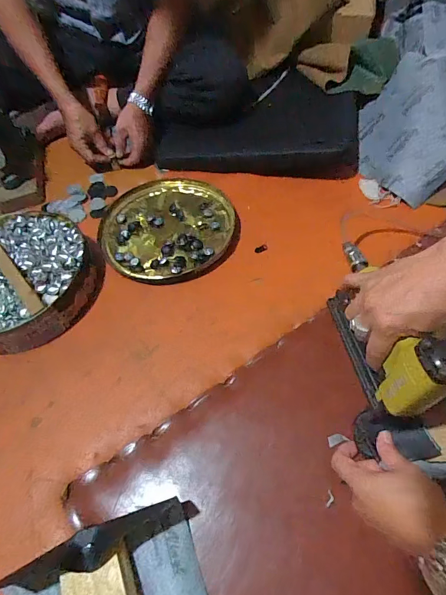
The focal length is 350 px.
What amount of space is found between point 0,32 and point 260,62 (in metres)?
0.537

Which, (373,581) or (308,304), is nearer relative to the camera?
(373,581)

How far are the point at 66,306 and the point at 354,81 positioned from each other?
740mm

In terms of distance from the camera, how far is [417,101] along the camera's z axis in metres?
0.676

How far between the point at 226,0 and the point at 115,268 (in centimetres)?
77.8

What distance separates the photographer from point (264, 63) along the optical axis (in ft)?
2.624

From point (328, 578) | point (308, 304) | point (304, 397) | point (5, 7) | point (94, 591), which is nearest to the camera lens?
point (94, 591)

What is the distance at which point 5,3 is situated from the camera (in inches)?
25.76

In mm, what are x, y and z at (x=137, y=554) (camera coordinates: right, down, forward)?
(-95, 287, 390)

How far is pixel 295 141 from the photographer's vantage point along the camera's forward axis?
822mm

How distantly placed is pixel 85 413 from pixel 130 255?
11.28 inches

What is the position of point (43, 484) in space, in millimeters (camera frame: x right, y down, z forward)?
(-229, 238, 446)

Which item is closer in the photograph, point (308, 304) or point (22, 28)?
point (308, 304)

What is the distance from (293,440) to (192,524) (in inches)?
6.28

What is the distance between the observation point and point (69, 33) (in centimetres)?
78.5

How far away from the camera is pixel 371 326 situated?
15.15 inches

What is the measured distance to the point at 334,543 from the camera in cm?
39.8

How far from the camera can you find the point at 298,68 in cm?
80.4

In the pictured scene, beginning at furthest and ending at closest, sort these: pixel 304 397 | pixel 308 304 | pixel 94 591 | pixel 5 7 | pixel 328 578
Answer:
1. pixel 5 7
2. pixel 308 304
3. pixel 304 397
4. pixel 328 578
5. pixel 94 591

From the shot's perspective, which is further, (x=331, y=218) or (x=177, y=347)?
(x=331, y=218)

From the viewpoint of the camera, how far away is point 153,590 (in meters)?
0.376

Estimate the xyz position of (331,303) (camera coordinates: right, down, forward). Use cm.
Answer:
(16.1, 0.8, 51.9)

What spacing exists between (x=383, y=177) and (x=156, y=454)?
0.644 metres
